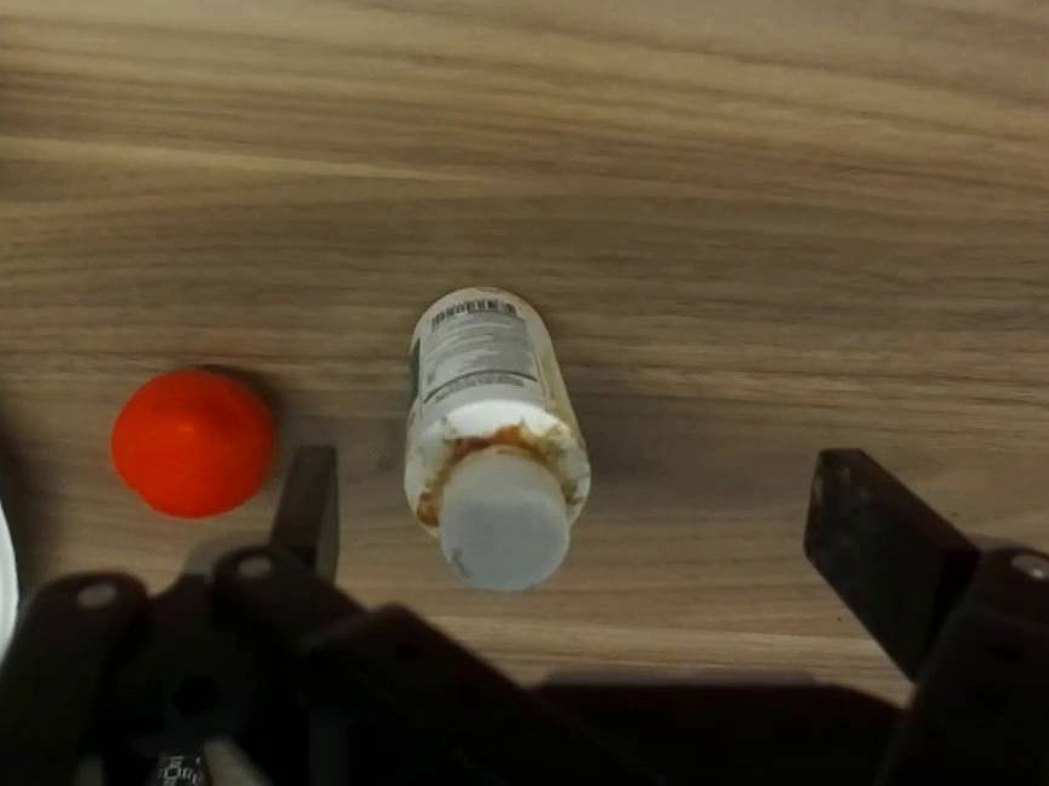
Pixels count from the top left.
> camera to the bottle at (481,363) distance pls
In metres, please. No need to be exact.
0.21
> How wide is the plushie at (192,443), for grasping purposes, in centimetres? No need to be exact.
4
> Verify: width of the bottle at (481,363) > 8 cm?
no
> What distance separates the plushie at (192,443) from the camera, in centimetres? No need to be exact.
23
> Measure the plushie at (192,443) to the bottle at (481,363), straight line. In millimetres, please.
81
